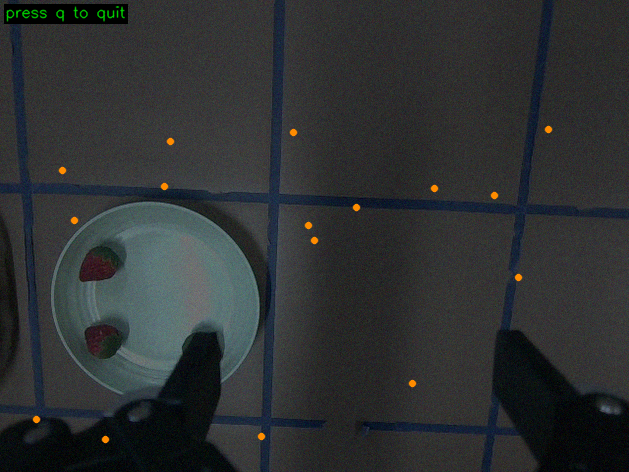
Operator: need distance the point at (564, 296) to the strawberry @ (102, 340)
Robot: Approximately 45.3 cm.
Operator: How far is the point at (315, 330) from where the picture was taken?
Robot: Approximately 46.6 cm.
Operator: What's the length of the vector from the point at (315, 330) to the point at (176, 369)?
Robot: Approximately 35.1 cm.
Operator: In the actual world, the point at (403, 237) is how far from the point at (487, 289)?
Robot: Approximately 10.1 cm.
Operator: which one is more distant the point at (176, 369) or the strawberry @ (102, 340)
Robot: The strawberry @ (102, 340).
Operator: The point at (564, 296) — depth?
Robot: Approximately 46.0 cm.
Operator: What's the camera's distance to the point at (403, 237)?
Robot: Approximately 44.8 cm.
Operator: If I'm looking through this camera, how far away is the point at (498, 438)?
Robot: Approximately 48.8 cm.
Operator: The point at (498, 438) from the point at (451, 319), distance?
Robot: Approximately 14.5 cm.
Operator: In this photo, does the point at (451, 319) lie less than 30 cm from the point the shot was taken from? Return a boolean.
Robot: False
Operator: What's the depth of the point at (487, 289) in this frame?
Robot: Approximately 45.8 cm.
